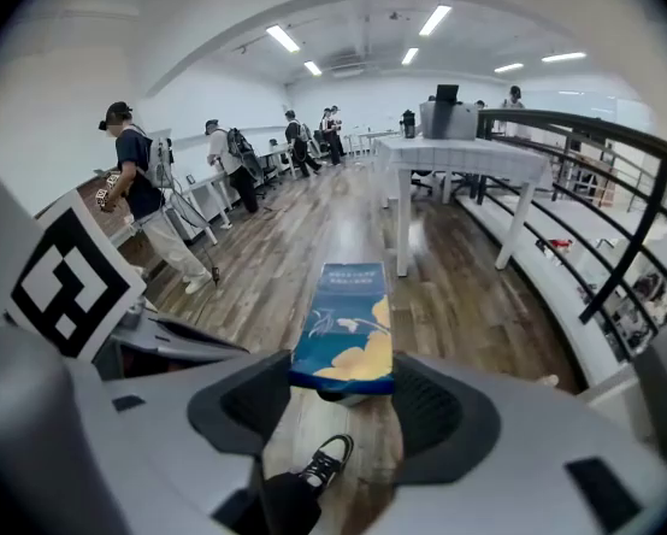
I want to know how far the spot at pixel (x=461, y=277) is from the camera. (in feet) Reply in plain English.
Along the camera's viewing axis, the spot at pixel (x=461, y=277) is 3.2 ft out.

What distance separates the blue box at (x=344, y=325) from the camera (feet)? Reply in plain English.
From the look of it, the blue box at (x=344, y=325) is 0.3 ft from the camera.

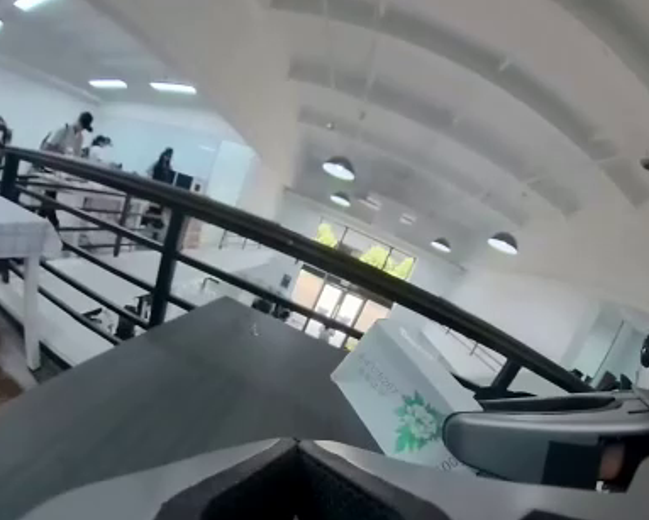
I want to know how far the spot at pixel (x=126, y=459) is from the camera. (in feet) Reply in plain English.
Along the camera's viewing axis, the spot at pixel (x=126, y=459) is 0.6 ft out.

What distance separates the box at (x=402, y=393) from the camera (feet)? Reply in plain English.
From the look of it, the box at (x=402, y=393) is 0.5 ft from the camera.

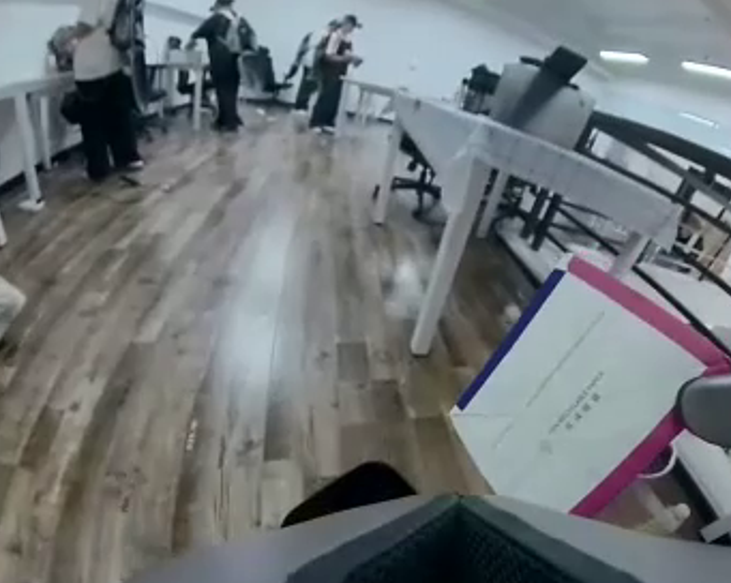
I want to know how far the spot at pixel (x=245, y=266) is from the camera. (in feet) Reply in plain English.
Along the camera's viewing axis, the spot at pixel (x=245, y=266) is 4.5 ft out.

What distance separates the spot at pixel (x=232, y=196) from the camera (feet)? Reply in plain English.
From the look of it, the spot at pixel (x=232, y=196) is 6.5 ft from the camera.

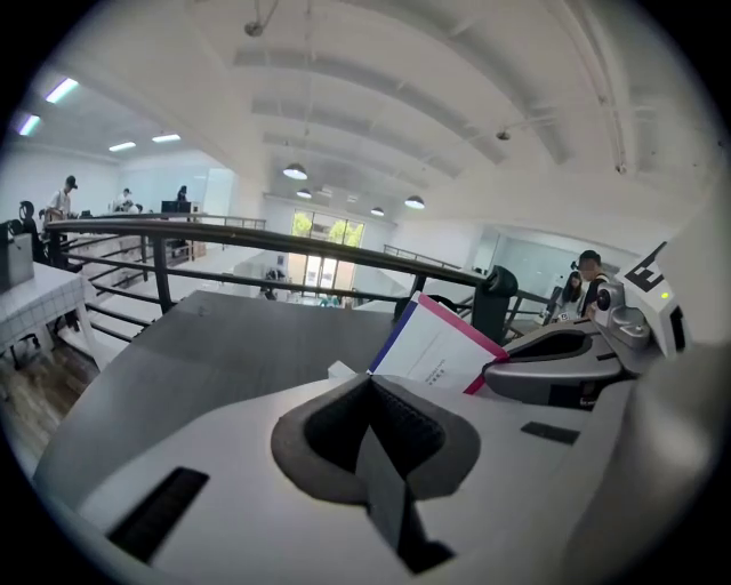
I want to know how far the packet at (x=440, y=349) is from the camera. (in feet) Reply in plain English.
Along the camera's viewing axis, the packet at (x=440, y=349) is 0.5 ft out.

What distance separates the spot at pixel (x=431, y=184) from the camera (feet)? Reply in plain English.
From the look of it, the spot at pixel (x=431, y=184) is 15.9 ft from the camera.

